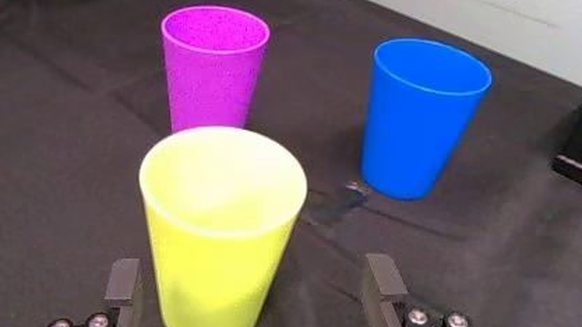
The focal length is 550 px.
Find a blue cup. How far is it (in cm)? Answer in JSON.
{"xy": [452, 80], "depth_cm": 32.8}
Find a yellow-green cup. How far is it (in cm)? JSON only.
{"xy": [222, 189], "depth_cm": 24.6}
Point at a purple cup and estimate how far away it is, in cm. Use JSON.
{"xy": [232, 38], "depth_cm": 35.6}
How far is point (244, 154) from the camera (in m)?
0.238
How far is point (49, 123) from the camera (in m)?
0.367
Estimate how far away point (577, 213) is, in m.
0.334
